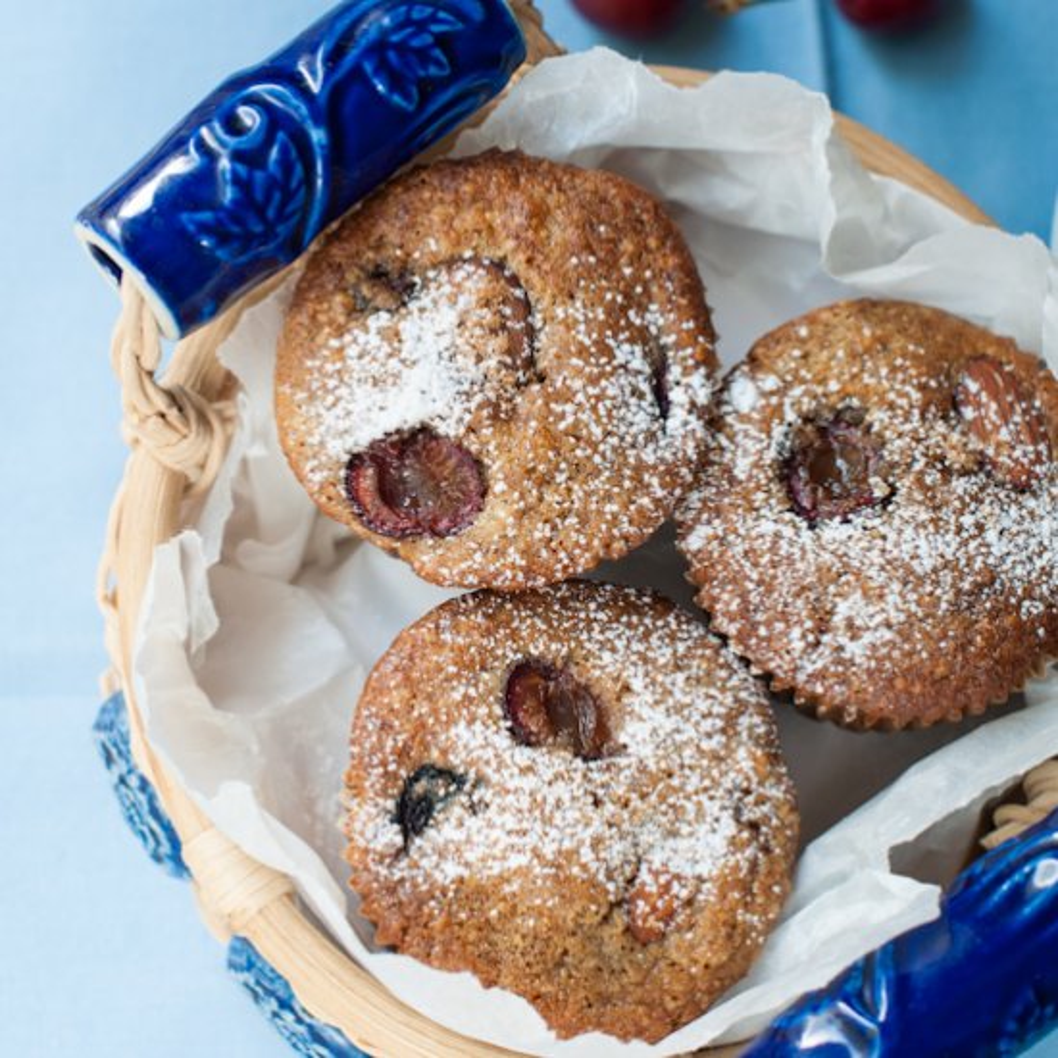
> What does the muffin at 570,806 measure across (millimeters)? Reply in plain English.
It measures about 70 millimetres.
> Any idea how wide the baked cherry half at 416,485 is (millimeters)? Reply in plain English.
Around 20 millimetres across.
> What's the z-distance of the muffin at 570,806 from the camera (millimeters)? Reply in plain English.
It's roughly 335 millimetres from the lens.
